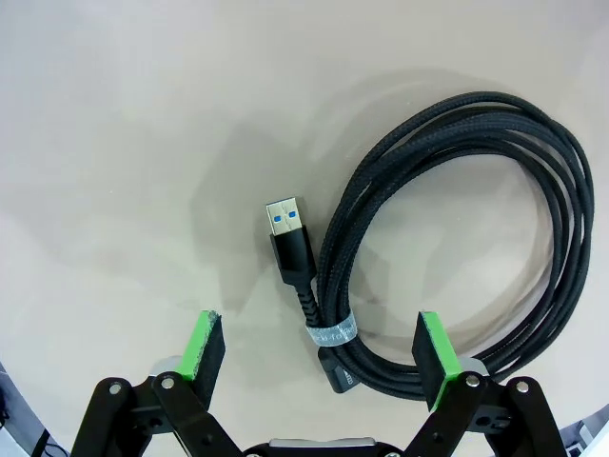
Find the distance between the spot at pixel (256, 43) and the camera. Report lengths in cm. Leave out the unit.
11.4

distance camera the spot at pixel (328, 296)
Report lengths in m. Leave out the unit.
0.138

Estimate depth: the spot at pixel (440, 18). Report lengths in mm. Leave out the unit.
111

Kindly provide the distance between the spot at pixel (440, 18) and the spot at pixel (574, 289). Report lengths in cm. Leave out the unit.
14.9

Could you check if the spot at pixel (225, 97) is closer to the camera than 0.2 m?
yes

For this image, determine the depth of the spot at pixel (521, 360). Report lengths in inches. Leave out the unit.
6.2

